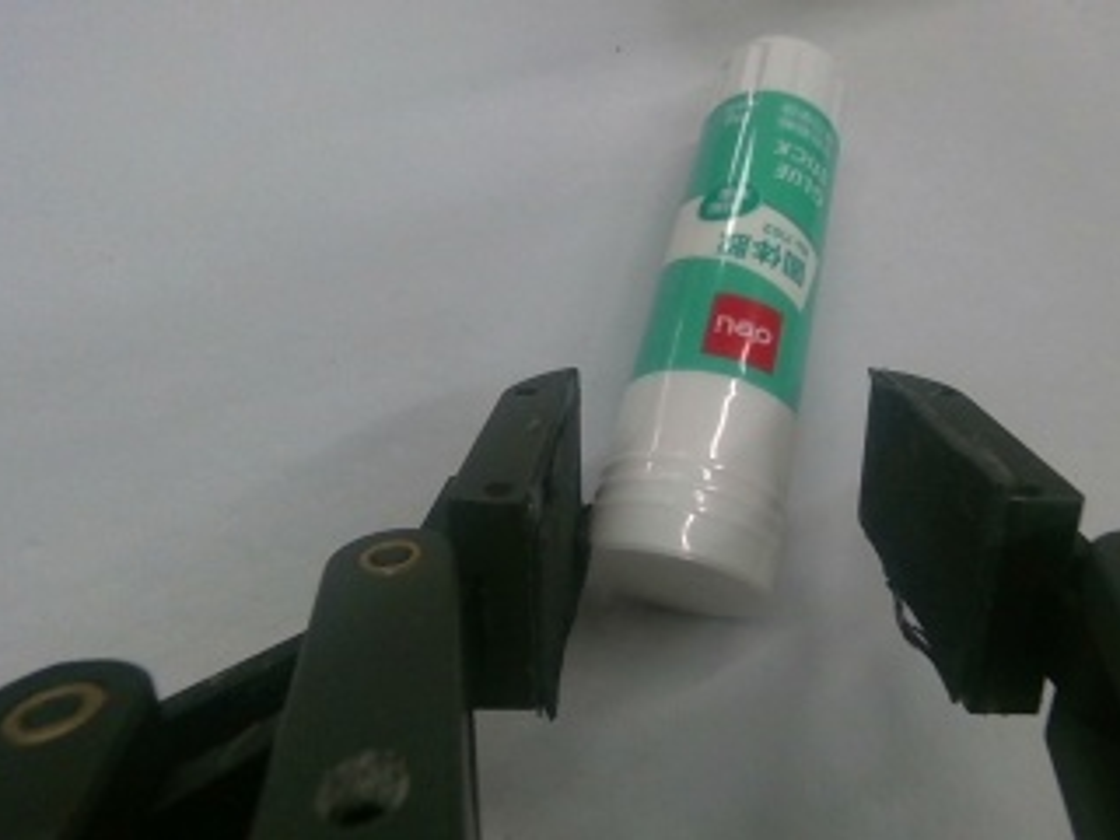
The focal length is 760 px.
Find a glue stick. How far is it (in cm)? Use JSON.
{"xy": [691, 498], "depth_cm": 9.6}
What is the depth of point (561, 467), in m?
0.084
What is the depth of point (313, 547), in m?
0.108
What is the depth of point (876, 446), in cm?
9.6
